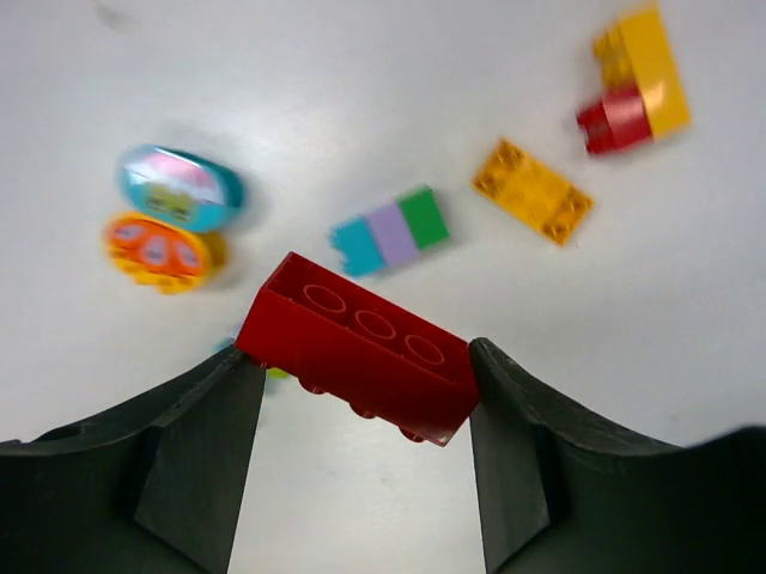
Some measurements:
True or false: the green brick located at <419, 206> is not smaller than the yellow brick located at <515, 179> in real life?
False.

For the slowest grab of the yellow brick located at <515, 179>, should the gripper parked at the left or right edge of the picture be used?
Left.

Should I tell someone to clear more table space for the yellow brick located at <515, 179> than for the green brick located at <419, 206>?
Yes.

